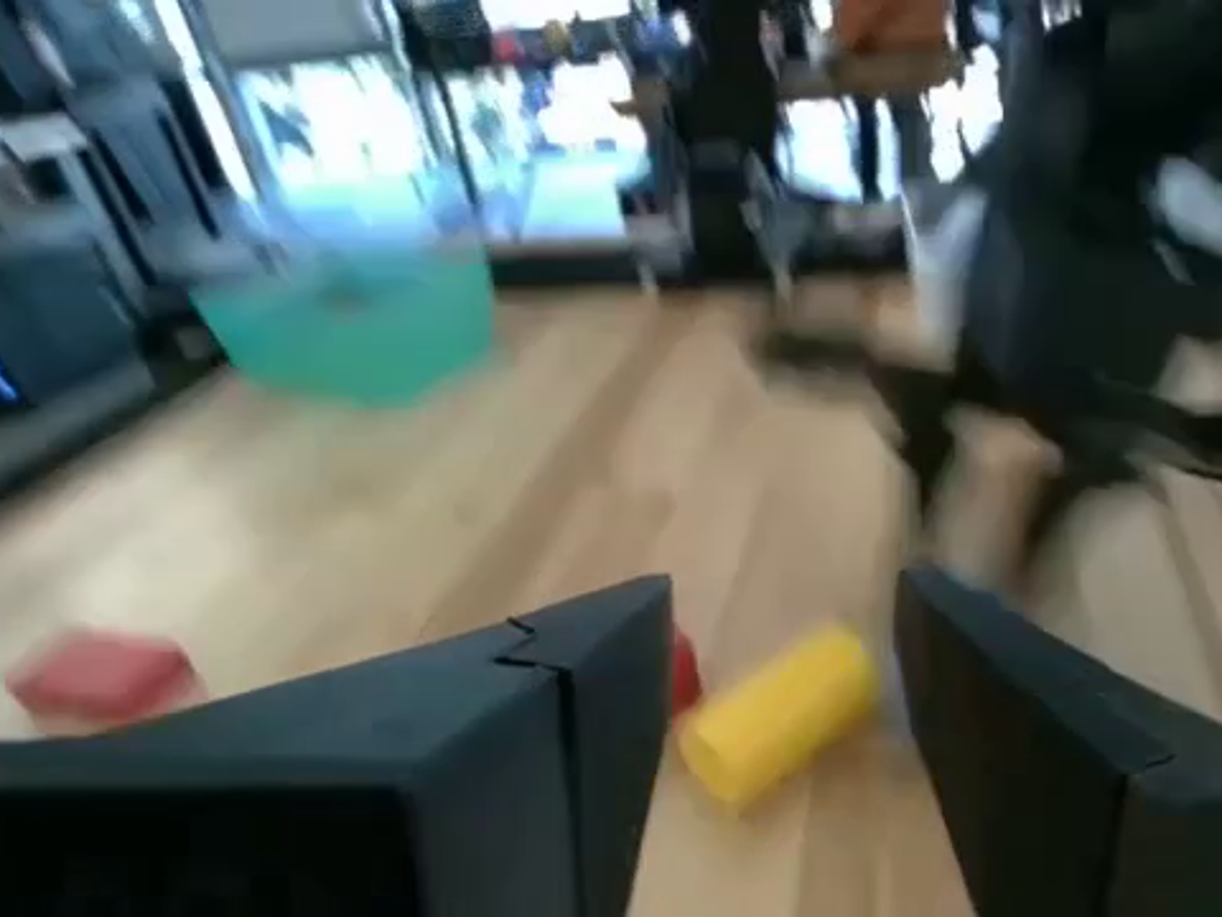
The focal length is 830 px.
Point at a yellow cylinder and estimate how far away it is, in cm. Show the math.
Location: (777, 714)
Opposite edges: (695, 776), (868, 655)
Span in pixels = √((868 - 695)² + (776 - 655)²) = 211 px
Physical span ≈ 6.6 cm
Depth = focal length · physical span / span in pixels = 830 · 6.6 / 211 = 26.0 cm
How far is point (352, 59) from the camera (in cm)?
386.7
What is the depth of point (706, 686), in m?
0.299
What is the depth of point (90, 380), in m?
3.053
